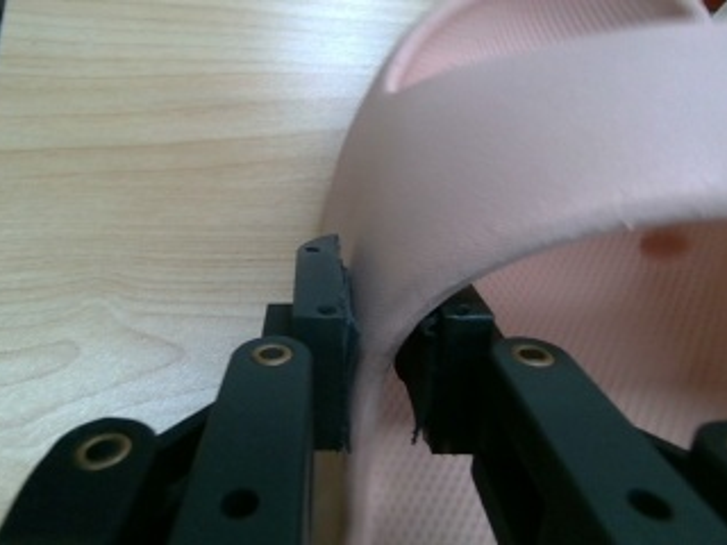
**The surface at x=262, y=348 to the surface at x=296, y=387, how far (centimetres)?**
1.1 centimetres.

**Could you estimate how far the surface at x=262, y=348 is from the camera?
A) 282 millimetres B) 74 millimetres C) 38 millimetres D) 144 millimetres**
B

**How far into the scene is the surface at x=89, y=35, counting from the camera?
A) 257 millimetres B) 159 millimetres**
B

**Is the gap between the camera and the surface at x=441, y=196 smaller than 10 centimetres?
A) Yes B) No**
A

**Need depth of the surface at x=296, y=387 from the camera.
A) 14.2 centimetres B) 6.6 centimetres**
B

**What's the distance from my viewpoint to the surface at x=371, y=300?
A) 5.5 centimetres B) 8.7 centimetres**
B

